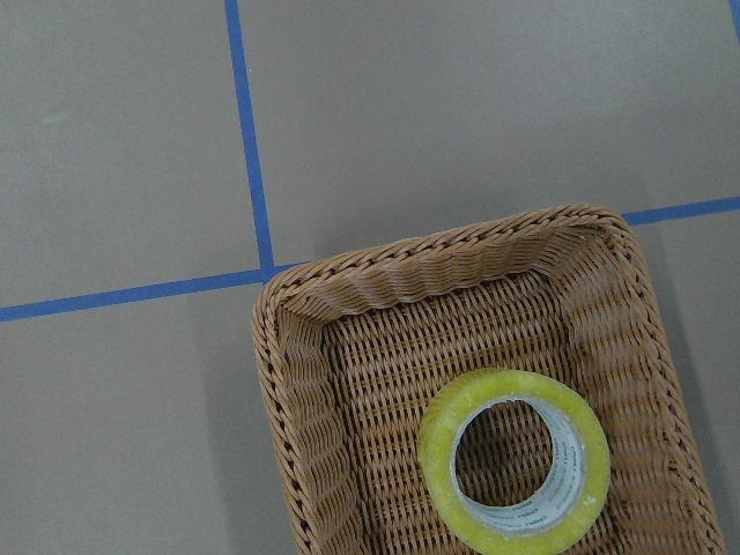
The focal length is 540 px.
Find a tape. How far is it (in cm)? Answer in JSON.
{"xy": [544, 525], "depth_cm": 32.6}
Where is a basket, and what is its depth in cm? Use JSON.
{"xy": [544, 291], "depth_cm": 38.8}
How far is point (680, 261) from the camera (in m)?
0.409
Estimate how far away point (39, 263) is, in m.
0.398
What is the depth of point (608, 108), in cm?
42.3
